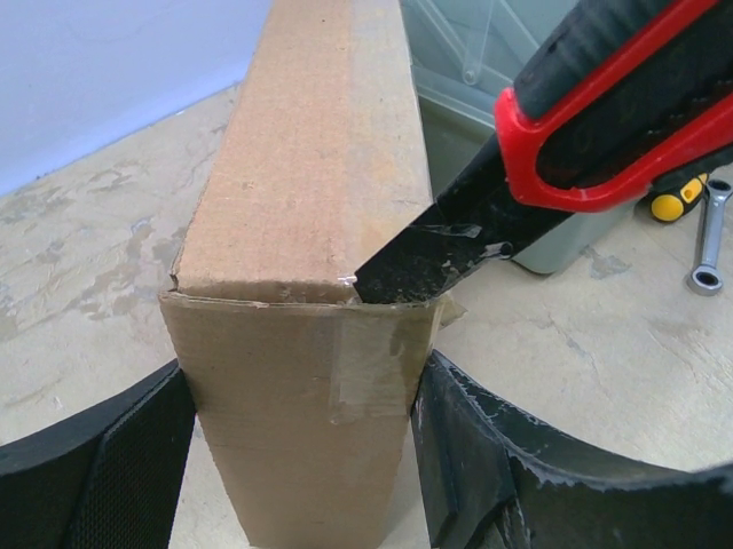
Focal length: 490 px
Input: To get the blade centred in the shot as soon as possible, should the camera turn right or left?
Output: Right
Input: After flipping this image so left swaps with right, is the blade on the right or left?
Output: Left
